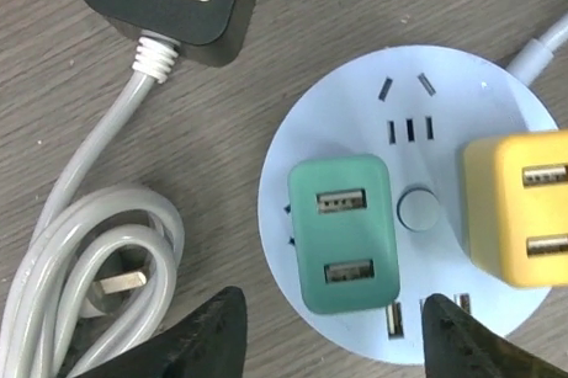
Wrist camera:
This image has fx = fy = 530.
Q: Turning the camera which way, right or left, would succeed in moving the yellow two-port plug near (527, 170) toward the centre of the frame?
A. right B. left
A: A. right
Q: To crop the teal two-port plug near (339, 186) out of this picture while leaving the yellow two-port plug near (527, 170) in, which edge, right or left, should the crop come from?
A. right B. left
A: B. left
